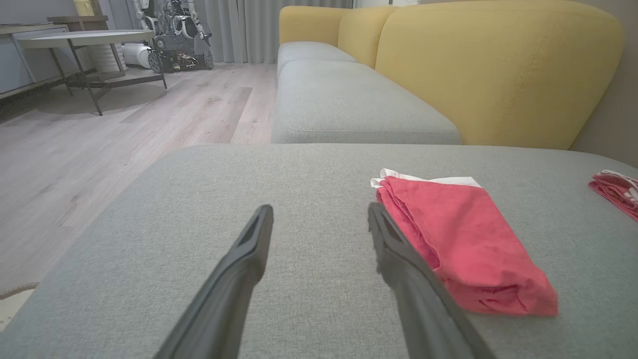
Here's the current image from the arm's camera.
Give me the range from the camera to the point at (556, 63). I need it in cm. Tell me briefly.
55.6 centimeters from the camera.
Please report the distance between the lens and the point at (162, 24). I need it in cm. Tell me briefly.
About 275.7 centimeters from the camera.
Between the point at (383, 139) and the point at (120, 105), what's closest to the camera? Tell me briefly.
The point at (383, 139) sits closer.
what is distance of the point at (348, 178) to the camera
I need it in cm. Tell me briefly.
The camera is 38.2 centimeters from the point at (348, 178).
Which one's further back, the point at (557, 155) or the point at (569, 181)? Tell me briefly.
The point at (557, 155) is deeper.
